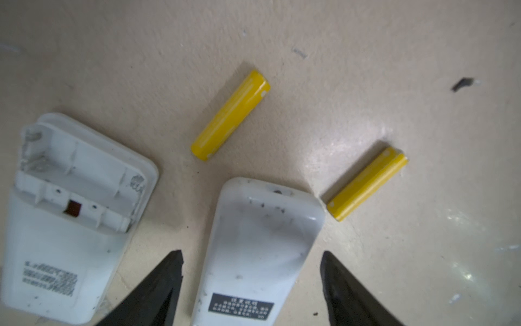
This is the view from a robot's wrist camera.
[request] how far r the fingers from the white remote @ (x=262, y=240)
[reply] roughly 15 mm
